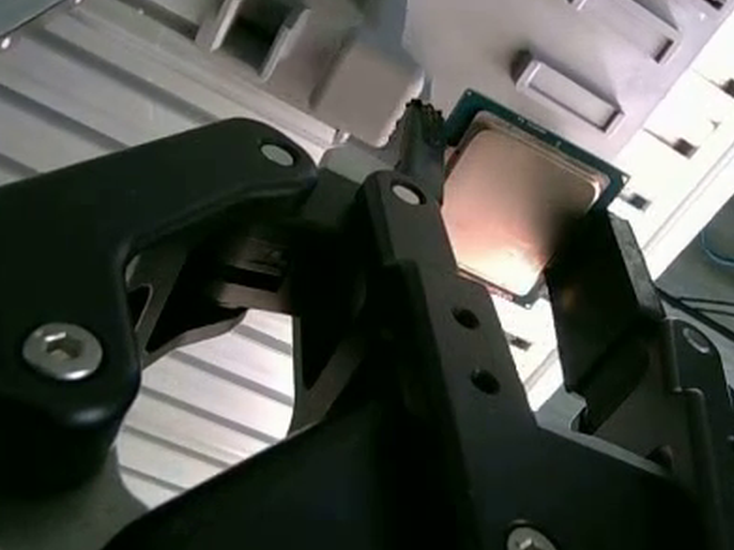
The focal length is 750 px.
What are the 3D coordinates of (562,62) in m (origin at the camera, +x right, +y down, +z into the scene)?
(0.097, -0.106, 0.360)

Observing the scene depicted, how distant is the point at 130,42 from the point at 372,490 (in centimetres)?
35.8

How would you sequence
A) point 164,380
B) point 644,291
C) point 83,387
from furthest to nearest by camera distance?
1. point 164,380
2. point 644,291
3. point 83,387

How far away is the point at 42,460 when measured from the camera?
6.9 centimetres

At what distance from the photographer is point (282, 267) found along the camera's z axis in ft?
0.372

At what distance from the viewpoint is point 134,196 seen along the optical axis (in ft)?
0.301

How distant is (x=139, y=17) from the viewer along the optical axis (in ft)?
1.225

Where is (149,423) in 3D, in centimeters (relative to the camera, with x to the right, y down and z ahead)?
(-14.7, 10.0, 53.0)

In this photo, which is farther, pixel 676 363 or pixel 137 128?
pixel 137 128

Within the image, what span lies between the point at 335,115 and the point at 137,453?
38.5 centimetres

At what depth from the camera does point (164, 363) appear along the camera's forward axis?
0.499 meters

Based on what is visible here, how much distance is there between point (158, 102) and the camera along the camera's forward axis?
1.307ft

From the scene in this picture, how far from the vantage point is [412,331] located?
8.7 centimetres

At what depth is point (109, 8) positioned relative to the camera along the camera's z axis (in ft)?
1.221

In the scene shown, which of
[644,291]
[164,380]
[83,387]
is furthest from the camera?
[164,380]

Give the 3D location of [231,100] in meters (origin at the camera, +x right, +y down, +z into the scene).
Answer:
(-0.070, -0.091, 0.395)

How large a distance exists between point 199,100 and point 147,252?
0.326m

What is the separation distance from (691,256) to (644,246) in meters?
1.098

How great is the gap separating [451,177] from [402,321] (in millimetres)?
63

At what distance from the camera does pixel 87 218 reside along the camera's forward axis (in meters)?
0.086

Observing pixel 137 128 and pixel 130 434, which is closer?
pixel 137 128

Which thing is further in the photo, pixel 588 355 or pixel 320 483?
pixel 588 355
